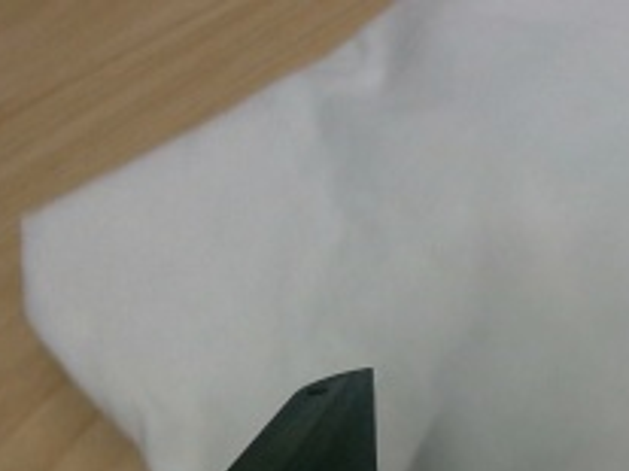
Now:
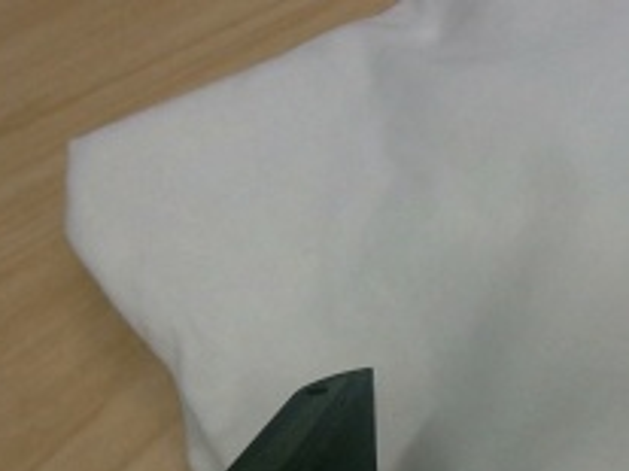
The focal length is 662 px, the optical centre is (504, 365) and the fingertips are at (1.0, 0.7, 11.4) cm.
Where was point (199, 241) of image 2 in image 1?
[135, 224]
